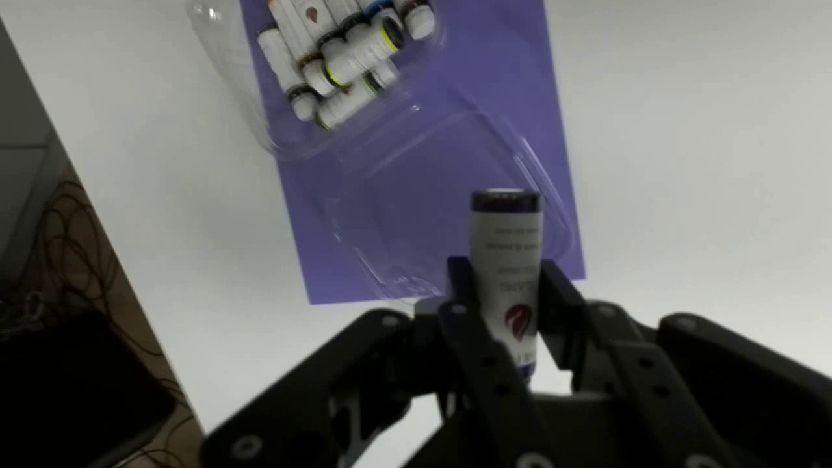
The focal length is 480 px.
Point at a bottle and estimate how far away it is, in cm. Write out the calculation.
Location: (299, 93)
Edge pixels: (264, 30), (312, 117)
Apparent size = √((312 − 264)² + (117 − 30)²) = 99 px
Real size ≈ 8.1 cm
Distance = focal length × real size ÷ apparent size = 480 × 8.1 ÷ 99 = 39.3 cm
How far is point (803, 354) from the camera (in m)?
0.32
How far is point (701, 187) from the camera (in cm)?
32.2
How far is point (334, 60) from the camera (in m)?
0.36
